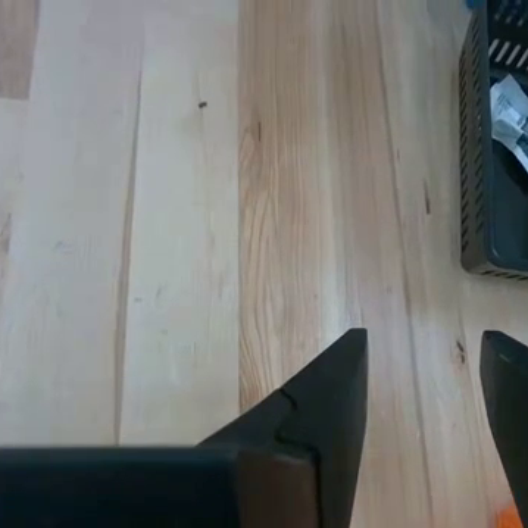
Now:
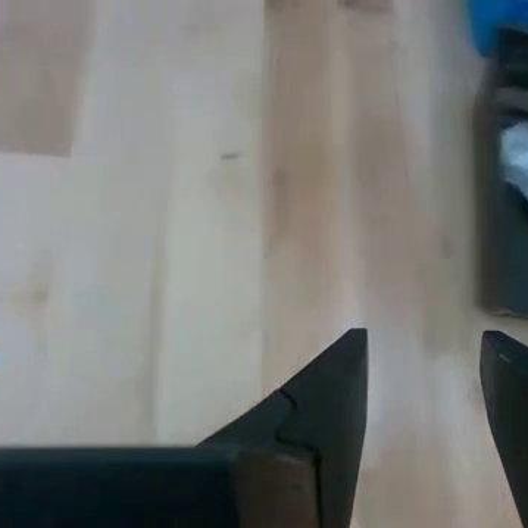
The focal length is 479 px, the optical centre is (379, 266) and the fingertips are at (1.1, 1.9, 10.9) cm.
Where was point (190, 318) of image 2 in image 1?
[160, 274]
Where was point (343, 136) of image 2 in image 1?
[322, 86]
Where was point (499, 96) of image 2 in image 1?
[486, 49]
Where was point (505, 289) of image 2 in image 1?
[488, 247]
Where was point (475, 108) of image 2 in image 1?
[461, 60]
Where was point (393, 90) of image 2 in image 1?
[376, 40]
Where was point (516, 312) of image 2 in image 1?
[500, 268]
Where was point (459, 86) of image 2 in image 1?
[445, 37]
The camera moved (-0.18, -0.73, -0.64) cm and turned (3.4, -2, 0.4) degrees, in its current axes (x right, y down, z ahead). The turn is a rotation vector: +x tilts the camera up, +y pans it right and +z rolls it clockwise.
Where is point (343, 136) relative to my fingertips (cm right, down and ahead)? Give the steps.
Match in image 1: (322, 86)
Lens distortion: small
With the camera's turn undone = (322, 86) rotated by (-3.4, 2, -0.4) degrees = (339, 119)
Disparity in y = 119 - 136 = -17 px
Pixels from centre = 119 - 266 = -147 px
Depth = (focal length * move down - pixels from centre * move ahead) / disparity = (479 * (-0.73) - (-147) * (-0.64)) / (-17) = (-349.67 - 94.08) / (-17) = -443.75 / (-17) = 26.1 cm
Right of the camera = (x - centre x) * depth / focal length = (343 - 379) * 26.1 / 479 = -2.0 cm
Down from the camera = (y - centre y) * depth / focal length = (136 - 266) * 26.1 / 479 = -7.1 cm
Offset = (right, down, depth) - fingertips = (-2.0, -7.1, 26.1) - (1.1, 1.9, 10.9) = (-3.1, -9.0, 15.2) cm
Between the fingers? no
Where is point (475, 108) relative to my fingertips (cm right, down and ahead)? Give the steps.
Match in image 1: (461, 60)
Lens distortion: small
With the camera's turn undone = (461, 60) rotated by (-3.4, 2, -0.4) degrees = (475, 91)
Disparity in y = 91 - 108 = -17 px
Pixels from centre = 91 - 266 = -175 px
Depth = (focal length * move down - pixels from centre * move ahead) / disparity = (479 * (-0.73) - (-175) * (-0.64)) / (-17) = (-349.67 - 112) / (-17) = -461.67 / (-17) = 27.2 cm
Right of the camera = (x - centre x) * depth / focal length = (475 - 379) * 27.2 / 479 = 5.5 cm
Down from the camera = (y - centre y) * depth / focal length = (108 - 266) * 27.2 / 479 = -9.0 cm
Offset = (right, down, depth) - fingertips = (5.5, -9.0, 27.2) - (1.1, 1.9, 10.9) = (4.4, -10.9, 16.3) cm
Between the fingers? no
